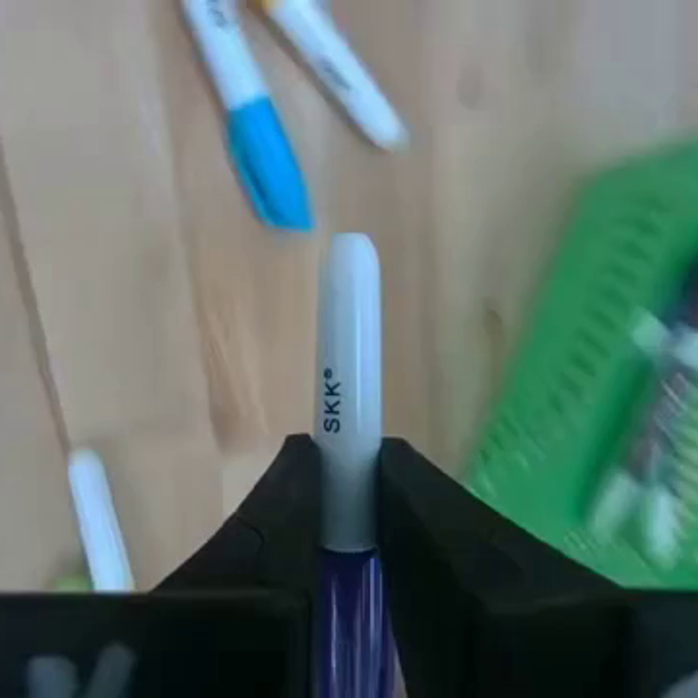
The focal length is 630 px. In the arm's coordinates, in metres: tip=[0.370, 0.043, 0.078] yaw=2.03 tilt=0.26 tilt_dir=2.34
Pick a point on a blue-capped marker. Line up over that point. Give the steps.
Blue-capped marker: at (260, 152)
Where the gripper would land: (249, 332)
Gap right in the image: about 0.002 m
Gap up in the image: about 0.054 m
Image right, in the arm's axes = (cos(yaw), sin(yaw)) = (cos(2.03), sin(2.03)) = (-0.443, 0.896)
Image up, in the arm's axes = (-sin(yaw), cos(yaw)) = (-0.896, -0.443)
Move = gap right * image right + gap up * image up = 0.002 * (-0.443, 0.896) + 0.054 * (-0.896, -0.443) = (-0.049, -0.022) m
New position = tip + move = (0.370, 0.043) + (-0.049, -0.022) = (0.321, 0.021) m
Distance to move = sqrt((-0.049)^2 + (-0.022)^2) = 0.054 m
Already lined up (within 0.02 m)? 0.054 >= 0.02, so no
